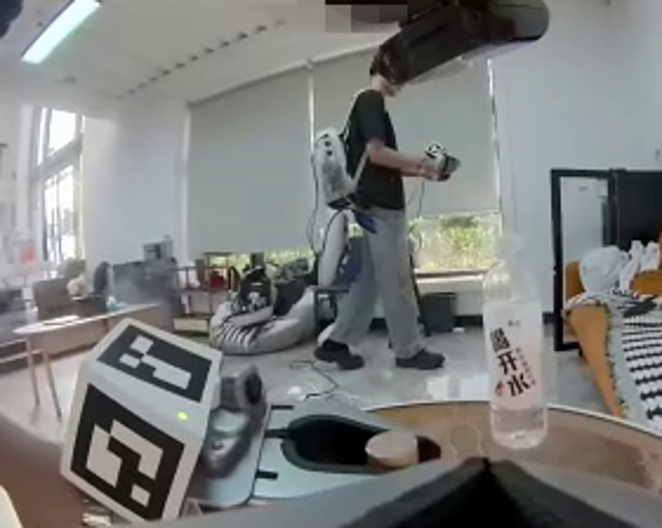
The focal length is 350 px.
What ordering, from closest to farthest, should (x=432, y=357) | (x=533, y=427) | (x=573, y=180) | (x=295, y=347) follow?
(x=533, y=427), (x=573, y=180), (x=432, y=357), (x=295, y=347)

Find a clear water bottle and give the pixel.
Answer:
[517,361]

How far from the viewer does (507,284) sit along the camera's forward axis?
0.325 metres

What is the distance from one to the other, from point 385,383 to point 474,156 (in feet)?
7.090

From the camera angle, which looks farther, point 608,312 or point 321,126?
point 321,126

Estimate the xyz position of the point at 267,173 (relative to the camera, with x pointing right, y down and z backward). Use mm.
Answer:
(-754, -1030, -4262)

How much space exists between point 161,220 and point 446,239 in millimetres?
3835

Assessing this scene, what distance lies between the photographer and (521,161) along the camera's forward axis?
2589 mm

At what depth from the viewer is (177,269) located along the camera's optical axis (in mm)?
4824

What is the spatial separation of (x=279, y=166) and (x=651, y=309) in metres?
3.896

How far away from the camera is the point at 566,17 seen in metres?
2.272

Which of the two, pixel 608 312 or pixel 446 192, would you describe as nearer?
pixel 608 312

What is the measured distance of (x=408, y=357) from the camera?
2211mm

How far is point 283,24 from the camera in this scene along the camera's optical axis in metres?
3.702

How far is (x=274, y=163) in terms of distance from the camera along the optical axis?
4204 mm

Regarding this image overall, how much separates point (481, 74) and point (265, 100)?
99.59 inches

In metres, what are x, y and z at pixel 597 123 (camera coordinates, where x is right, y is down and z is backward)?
(2.038, -1.216, -2.198)

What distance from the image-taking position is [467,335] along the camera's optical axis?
265.4cm
